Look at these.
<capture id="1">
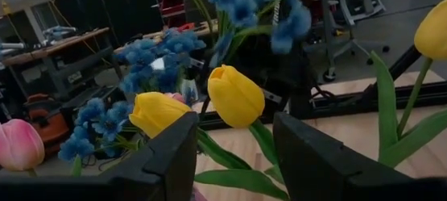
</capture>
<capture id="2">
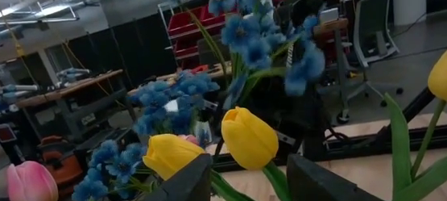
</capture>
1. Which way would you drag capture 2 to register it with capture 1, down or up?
Up.
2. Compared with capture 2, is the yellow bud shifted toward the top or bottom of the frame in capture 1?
Top.
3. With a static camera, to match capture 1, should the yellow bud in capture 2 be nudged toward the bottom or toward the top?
Toward the top.
